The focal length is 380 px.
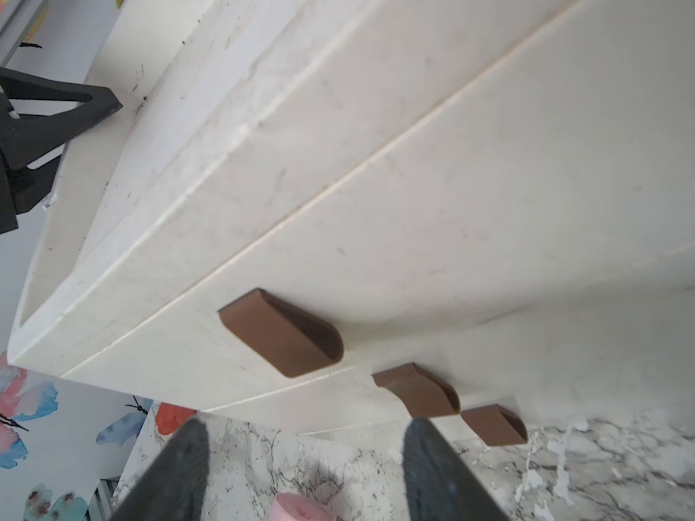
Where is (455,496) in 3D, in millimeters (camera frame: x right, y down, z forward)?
(19, 39, 75)

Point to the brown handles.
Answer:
(416, 388)

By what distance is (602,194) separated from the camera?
78 mm

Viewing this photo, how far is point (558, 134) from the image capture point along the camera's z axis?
0.065m

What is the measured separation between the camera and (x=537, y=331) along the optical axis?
135mm

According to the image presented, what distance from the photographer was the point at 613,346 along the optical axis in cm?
14.9

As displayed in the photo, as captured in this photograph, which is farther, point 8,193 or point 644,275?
point 8,193

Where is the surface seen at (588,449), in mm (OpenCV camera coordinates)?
(127, 93, 233)

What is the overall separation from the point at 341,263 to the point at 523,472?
21.5 cm

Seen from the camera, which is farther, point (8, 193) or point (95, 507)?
point (95, 507)

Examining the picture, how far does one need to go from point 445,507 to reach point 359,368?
0.255 feet

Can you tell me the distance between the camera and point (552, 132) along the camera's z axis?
0.213ft

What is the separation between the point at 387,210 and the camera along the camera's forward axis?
79 mm

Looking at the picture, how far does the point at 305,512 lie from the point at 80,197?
25.9cm

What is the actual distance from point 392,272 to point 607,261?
0.162 ft

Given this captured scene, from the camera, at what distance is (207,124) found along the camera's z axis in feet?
0.236

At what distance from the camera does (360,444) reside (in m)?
0.274

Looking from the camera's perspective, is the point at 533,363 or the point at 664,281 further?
the point at 533,363
